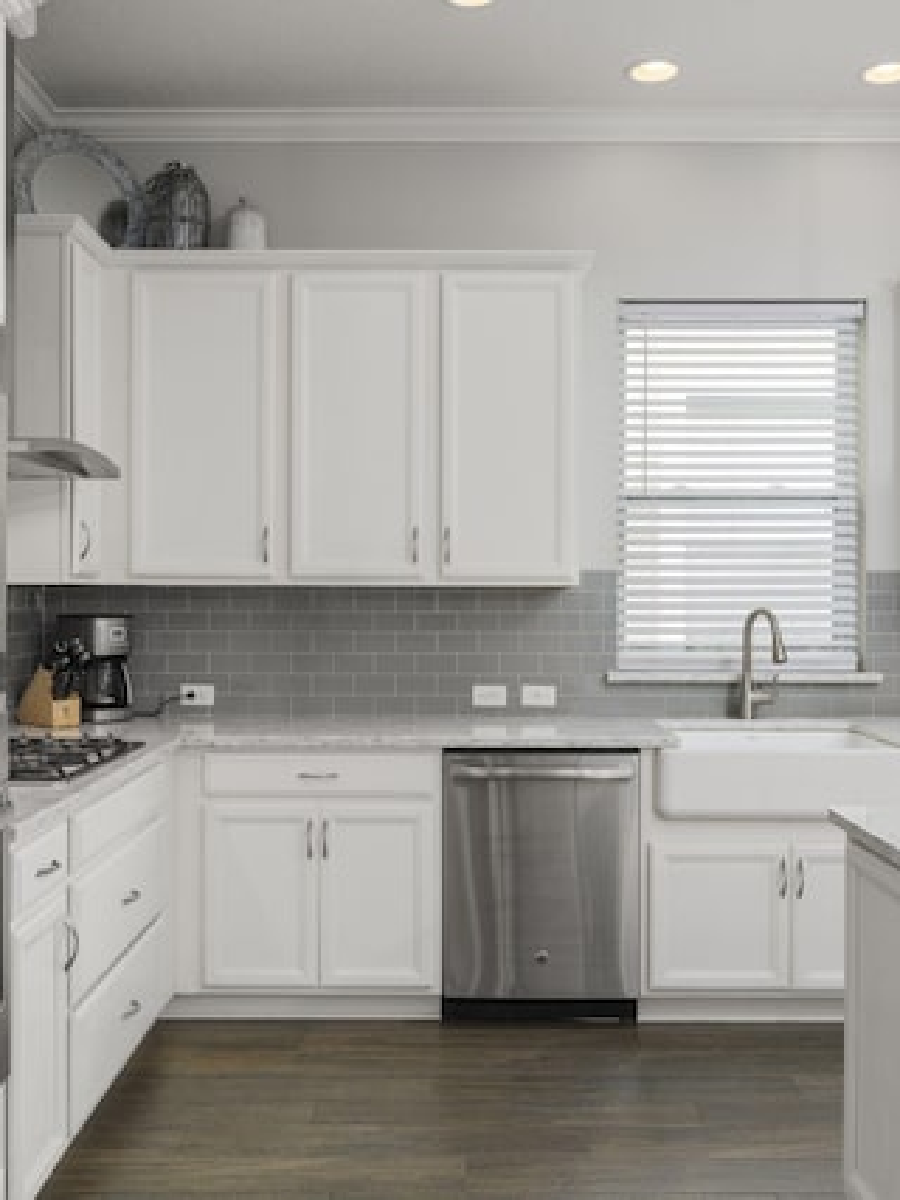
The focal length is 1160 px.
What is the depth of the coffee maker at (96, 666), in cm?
385.7
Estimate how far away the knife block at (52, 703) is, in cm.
362.7
